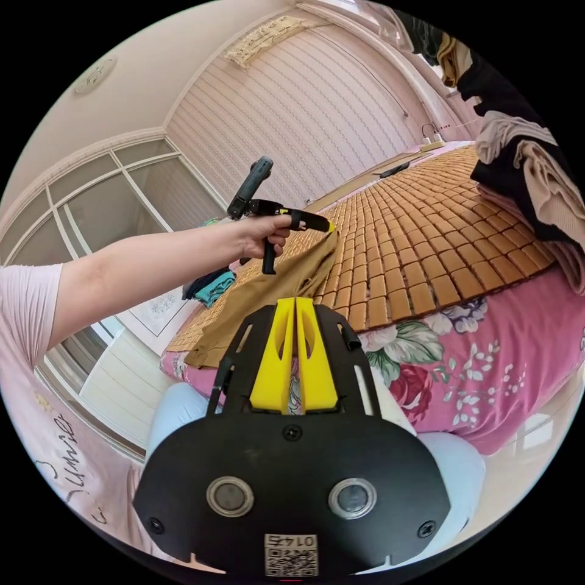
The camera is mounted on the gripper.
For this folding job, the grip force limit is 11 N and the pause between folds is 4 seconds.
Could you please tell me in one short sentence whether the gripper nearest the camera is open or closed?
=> The gripper is nearly closed, with only a narrow gap between its fingers.
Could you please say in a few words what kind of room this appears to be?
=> A bedroom
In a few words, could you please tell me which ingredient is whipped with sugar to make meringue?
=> Egg whites
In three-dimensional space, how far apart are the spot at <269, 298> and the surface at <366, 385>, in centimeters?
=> Around 30.5 cm, point to point.
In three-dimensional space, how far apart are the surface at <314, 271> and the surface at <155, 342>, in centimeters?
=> My estimate is 129.9 cm.
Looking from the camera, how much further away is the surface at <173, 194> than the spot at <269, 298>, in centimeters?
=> It's 161.3 cm farther away.
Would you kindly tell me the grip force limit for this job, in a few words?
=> 11 N
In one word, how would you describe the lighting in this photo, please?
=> Bright
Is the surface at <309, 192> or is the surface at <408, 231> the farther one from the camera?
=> The surface at <309, 192>, by depth.
